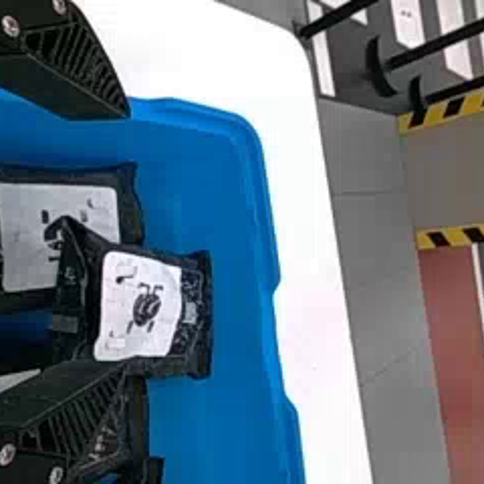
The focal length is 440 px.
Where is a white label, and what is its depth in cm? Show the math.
Pixel: (142, 287)
Opposite edges: (136, 355), (145, 259)
Size in the image = √((145 − 136)² + (355 − 259)²) = 96 px
Real size ≈ 5.4 cm
Distance = focal length × real size ÷ size in the image = 440 × 5.4 ÷ 96 = 24.8 cm
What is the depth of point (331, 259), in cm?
48.0
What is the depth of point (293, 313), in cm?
42.5
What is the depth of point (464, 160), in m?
2.11
